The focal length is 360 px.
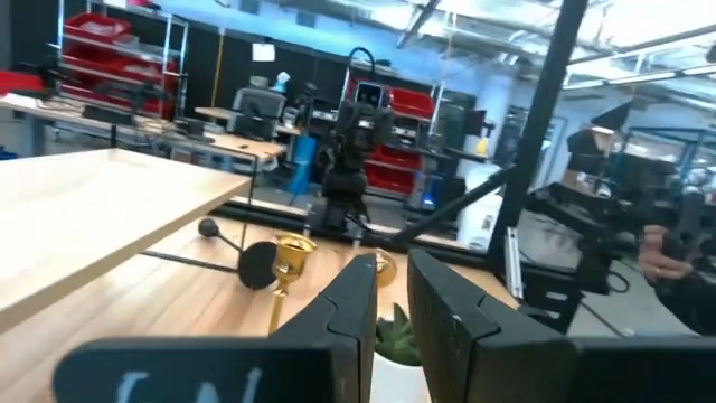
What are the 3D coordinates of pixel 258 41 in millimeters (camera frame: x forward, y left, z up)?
(4344, 1229, 1961)

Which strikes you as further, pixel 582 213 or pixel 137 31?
pixel 137 31

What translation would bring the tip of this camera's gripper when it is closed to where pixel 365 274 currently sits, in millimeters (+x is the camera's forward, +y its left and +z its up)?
(-24, 9, 3)

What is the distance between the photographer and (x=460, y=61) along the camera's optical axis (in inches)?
177.48

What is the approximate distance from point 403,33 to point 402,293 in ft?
14.945

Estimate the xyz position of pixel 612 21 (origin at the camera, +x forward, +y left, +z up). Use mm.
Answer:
(3665, -2574, 1871)

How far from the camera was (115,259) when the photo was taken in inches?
9.09

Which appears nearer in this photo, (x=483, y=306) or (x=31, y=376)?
(x=483, y=306)

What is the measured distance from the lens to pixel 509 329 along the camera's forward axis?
61mm

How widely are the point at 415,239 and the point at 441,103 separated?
4.088 metres

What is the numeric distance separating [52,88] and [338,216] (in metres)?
2.557

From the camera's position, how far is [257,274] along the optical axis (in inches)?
19.75

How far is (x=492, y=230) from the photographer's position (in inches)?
31.41

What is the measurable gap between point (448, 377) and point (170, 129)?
8.127 feet

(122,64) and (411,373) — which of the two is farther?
(122,64)

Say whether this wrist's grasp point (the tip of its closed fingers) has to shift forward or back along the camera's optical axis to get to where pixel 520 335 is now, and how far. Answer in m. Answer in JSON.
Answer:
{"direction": "back", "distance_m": 0.051}

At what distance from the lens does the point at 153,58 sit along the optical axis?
438.7 centimetres

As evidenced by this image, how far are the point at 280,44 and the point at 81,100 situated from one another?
8.567ft

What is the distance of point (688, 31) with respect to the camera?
3523 mm

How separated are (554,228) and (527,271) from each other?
19.5 cm

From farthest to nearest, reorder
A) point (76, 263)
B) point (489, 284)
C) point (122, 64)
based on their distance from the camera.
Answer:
point (122, 64) → point (489, 284) → point (76, 263)

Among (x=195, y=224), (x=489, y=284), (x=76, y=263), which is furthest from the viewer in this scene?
(x=489, y=284)

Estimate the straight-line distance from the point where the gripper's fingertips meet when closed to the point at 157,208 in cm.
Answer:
27.8

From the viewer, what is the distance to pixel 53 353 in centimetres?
31.9

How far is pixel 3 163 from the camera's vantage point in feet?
1.099

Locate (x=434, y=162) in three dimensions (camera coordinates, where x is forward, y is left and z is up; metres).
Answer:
(4.627, -0.939, 0.534)

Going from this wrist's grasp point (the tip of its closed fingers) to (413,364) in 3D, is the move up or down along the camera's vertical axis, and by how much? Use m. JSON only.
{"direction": "down", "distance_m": 0.116}
